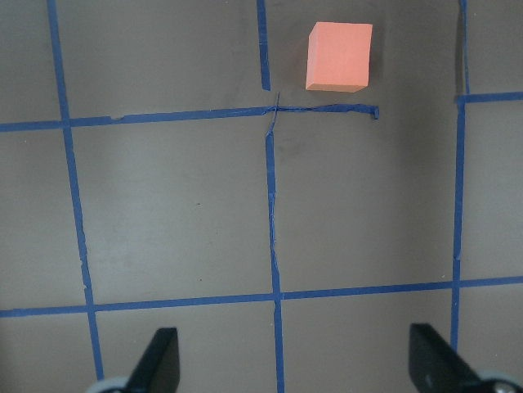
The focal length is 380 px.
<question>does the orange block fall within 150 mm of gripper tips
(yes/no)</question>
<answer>no</answer>
